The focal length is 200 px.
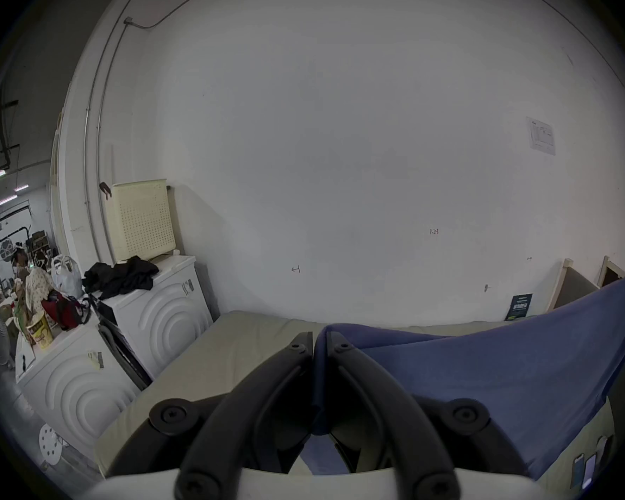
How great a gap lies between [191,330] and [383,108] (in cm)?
149.8

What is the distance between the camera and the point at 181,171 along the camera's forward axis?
103.6 cm

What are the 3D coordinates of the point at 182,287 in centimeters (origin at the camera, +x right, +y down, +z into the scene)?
(-72.3, 21.0, 95.5)

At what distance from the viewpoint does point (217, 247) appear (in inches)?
44.03

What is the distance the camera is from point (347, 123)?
72.4 cm

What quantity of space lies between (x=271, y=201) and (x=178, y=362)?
0.894m

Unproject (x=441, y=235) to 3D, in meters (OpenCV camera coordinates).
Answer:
(0.564, -0.061, 0.758)

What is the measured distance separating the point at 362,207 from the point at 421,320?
661 mm

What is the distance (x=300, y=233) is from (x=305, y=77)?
752mm

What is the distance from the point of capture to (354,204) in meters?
0.829

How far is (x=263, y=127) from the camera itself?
820mm

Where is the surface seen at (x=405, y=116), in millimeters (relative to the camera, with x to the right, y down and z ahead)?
(381, -552, 644)

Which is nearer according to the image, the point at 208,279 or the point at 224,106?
the point at 224,106

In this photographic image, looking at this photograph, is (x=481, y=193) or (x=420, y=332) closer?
(x=481, y=193)

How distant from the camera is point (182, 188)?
3.519 ft

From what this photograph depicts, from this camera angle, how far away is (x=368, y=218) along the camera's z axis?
2.728 feet

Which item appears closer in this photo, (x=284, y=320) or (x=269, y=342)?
(x=269, y=342)

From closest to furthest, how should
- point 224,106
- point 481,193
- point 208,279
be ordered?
point 481,193 → point 224,106 → point 208,279

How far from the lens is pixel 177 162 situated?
3.361 feet

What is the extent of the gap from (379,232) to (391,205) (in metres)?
0.131

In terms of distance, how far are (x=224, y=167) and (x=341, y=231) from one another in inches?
27.47

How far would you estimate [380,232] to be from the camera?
83.5 centimetres

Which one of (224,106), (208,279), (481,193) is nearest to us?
(481,193)
